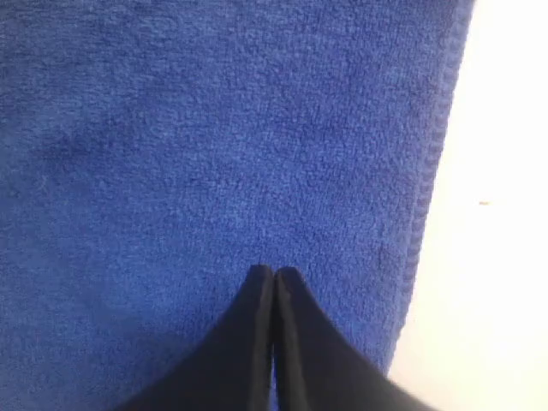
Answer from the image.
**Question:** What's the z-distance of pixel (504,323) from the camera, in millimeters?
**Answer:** 165 mm

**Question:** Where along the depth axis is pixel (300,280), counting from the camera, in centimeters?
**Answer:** 10.6 cm

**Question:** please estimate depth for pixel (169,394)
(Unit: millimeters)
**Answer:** 61 mm

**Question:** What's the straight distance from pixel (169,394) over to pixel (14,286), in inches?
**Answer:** 3.9 in

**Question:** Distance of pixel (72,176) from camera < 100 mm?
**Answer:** no

